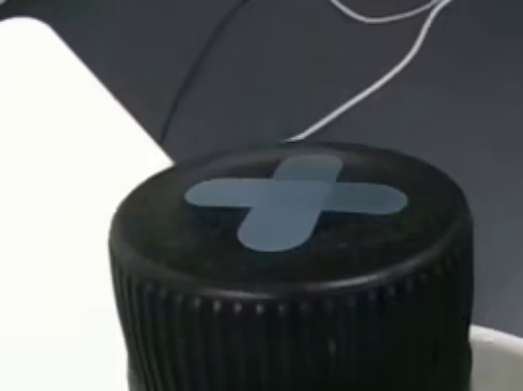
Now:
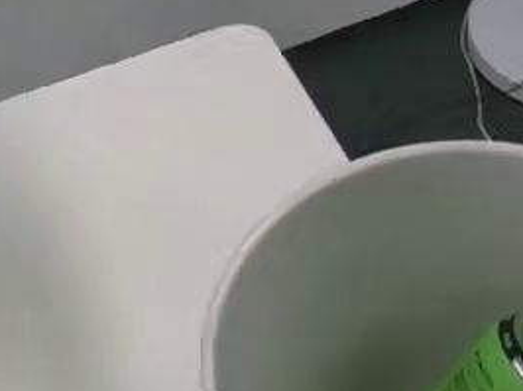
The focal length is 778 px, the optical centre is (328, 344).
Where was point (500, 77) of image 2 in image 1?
out of view
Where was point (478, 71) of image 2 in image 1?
out of view
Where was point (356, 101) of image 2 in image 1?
out of view
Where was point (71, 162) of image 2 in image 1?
out of view
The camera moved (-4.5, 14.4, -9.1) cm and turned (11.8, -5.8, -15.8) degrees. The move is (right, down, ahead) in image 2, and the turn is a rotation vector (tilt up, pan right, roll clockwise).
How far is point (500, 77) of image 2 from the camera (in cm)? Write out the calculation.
Match in image 1: out of view, so can't triangulate
Depth: about 176.8 cm
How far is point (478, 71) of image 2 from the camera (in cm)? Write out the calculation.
Match in image 1: out of view, so can't triangulate
Depth: about 183.7 cm
